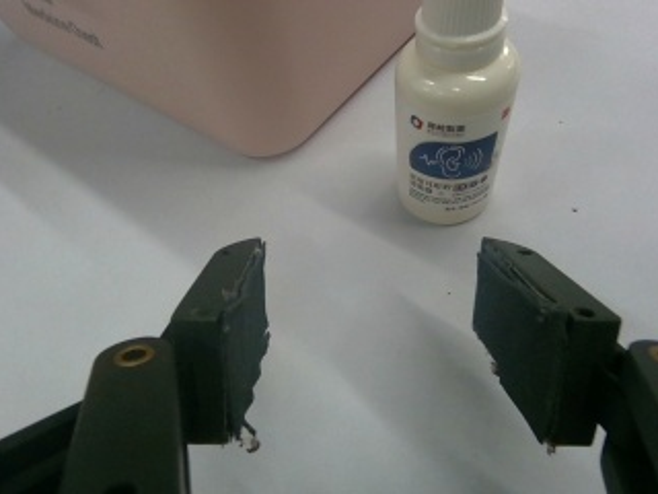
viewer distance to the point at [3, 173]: 0.190 m
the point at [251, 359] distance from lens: 0.083 m
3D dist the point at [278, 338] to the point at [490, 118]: 0.083 m
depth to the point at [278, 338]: 0.133 m
